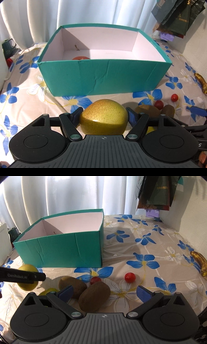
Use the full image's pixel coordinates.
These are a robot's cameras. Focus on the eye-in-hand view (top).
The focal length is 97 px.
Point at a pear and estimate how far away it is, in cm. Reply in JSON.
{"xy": [103, 116], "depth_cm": 10.3}
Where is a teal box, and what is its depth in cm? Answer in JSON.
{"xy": [103, 76], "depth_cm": 18.8}
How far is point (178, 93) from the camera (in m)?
0.274
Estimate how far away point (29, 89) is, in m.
0.217
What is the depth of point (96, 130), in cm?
10.0
